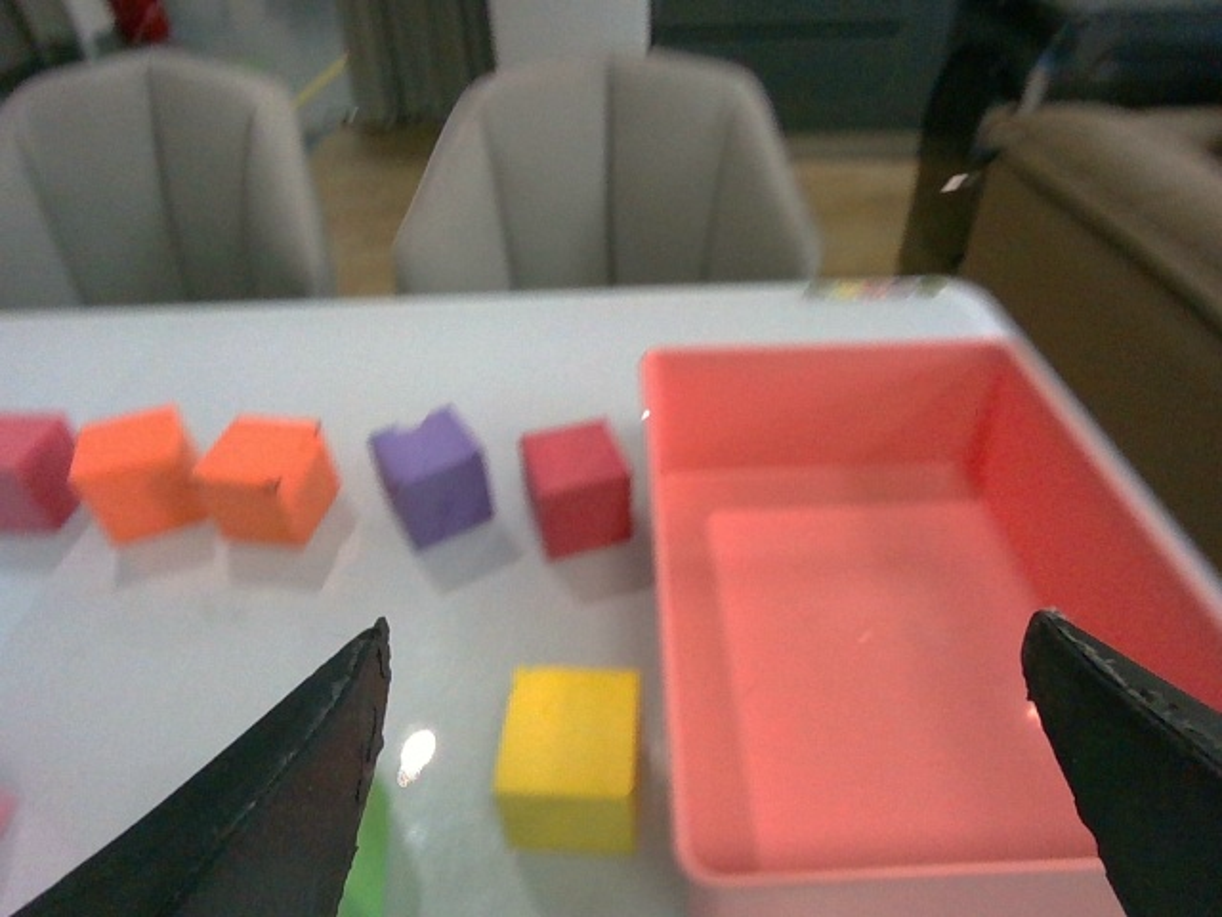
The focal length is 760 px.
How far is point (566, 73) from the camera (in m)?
0.894
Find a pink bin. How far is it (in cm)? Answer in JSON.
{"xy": [871, 511], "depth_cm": 52.3}
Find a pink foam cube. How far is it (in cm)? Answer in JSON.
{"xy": [579, 476], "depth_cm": 46.9}
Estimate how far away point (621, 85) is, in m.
0.897
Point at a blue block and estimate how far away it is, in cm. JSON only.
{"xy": [430, 463], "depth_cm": 48.2}
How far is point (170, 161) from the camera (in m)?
0.894
